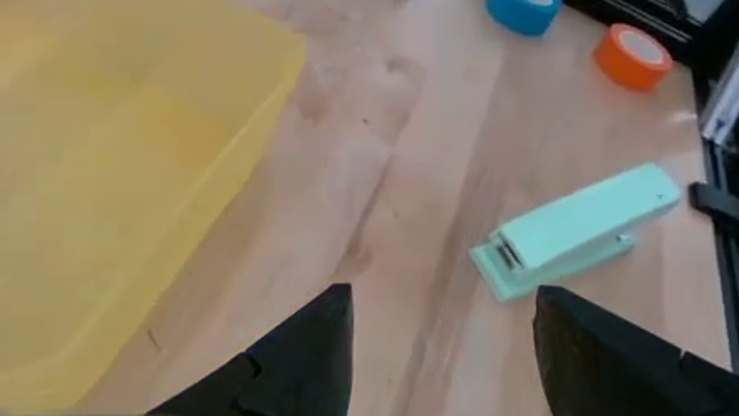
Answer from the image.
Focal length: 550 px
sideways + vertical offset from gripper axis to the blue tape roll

Shift it 10.1 centimeters to the right and 6.2 centimeters up.

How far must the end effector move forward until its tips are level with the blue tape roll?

About 38.2 centimeters, forward only.

